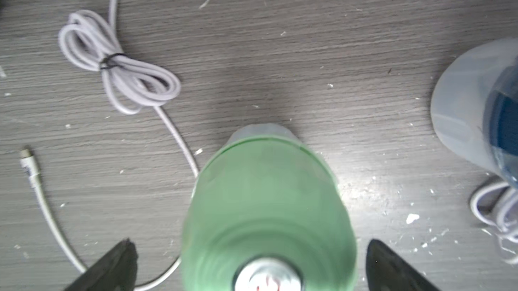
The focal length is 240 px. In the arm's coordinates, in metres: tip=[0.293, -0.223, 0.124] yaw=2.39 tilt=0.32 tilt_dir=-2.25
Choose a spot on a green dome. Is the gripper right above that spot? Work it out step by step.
Green dome: pixel (266, 229)
Going straight down, the gripper lands at: (245, 255)
Error right in the image ≈ 0.008 m
Error up in the image ≈ 0.015 m
Image right, in the arm's axes = (cos(yaw), sin(yaw)) = (cos(2.39), sin(2.39)) = (-0.731, 0.683)
Image up, in the arm's axes = (-sin(yaw), cos(yaw)) = (-0.683, -0.731)
Move = error right * image right + error up * image up = 0.008 * (-0.731, 0.683) + 0.015 * (-0.683, -0.731) = (-0.016, -0.006) m
Goal = tip + move = (0.293, -0.223) + (-0.016, -0.006) = (0.277, -0.229) m
Distance to move = sqrt((-0.016)^2 + (-0.006)^2) = 0.017 m
Lined up (within 0.02 m)? 0.017 < 0.02, so yes
